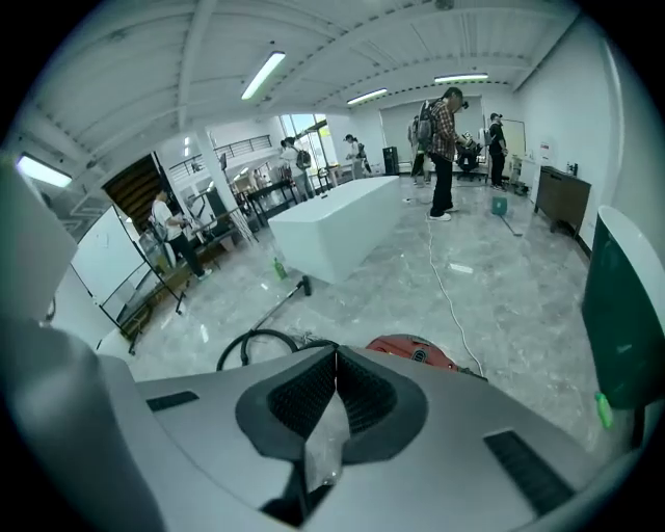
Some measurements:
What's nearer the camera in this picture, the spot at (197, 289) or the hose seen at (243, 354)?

the hose seen at (243, 354)

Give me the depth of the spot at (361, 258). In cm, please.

about 148.6 cm

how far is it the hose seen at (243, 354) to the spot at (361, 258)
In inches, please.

about 50.0 in

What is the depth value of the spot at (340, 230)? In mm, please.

about 1175 mm

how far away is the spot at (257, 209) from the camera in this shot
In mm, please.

about 3629 mm

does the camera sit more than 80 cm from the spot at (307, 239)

yes

